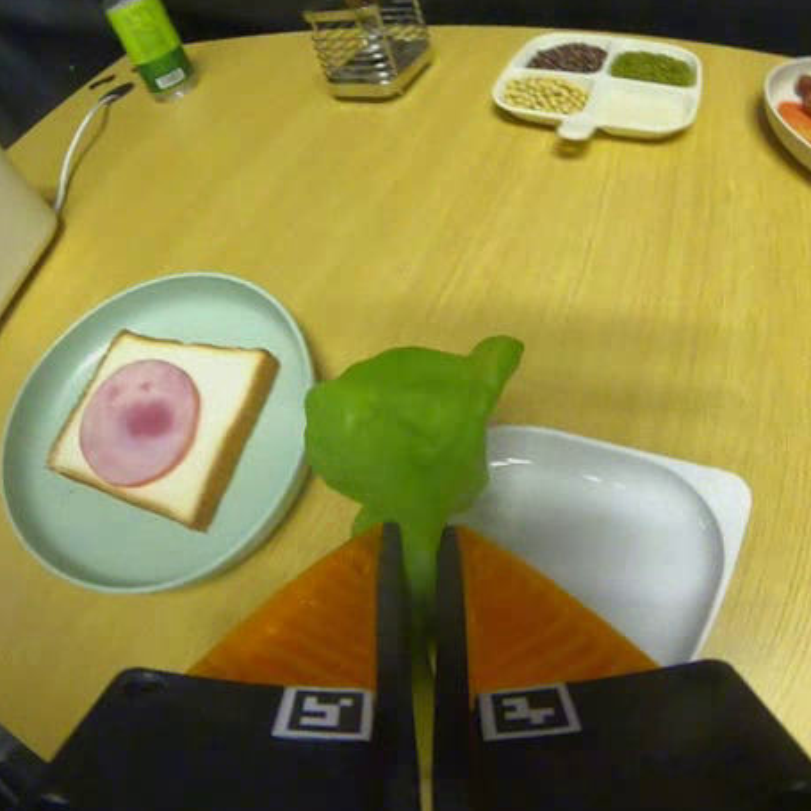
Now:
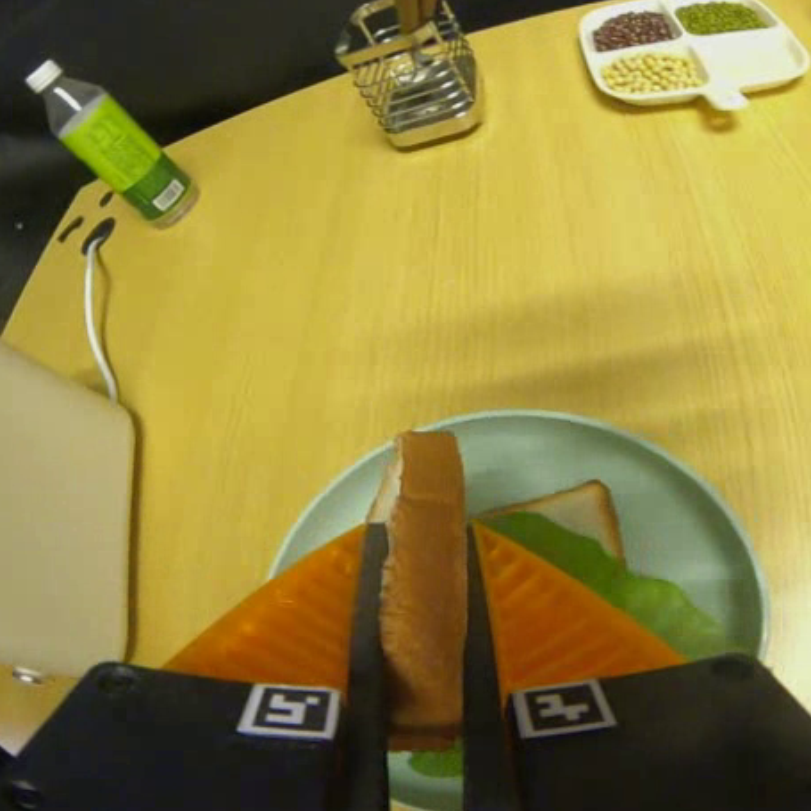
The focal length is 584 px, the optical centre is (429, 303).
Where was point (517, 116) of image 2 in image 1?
[429, 98]
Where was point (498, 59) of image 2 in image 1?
[452, 51]
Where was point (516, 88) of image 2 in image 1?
[446, 76]
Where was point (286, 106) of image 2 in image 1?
[291, 39]
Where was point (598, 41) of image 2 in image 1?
[533, 59]
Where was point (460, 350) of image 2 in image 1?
[261, 247]
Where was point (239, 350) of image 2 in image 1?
[144, 206]
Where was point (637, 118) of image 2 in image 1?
[509, 127]
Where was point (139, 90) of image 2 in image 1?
out of view
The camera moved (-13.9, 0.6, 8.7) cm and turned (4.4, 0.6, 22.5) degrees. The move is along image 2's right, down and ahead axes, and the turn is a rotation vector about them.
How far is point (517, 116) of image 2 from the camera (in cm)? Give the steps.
Match in image 1: (429, 98)
Lens distortion: too large to triangulate
Depth by eye: about 40.9 cm
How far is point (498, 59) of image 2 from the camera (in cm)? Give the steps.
Match in image 1: (452, 51)
Lens distortion: too large to triangulate
Depth by eye: about 47.4 cm
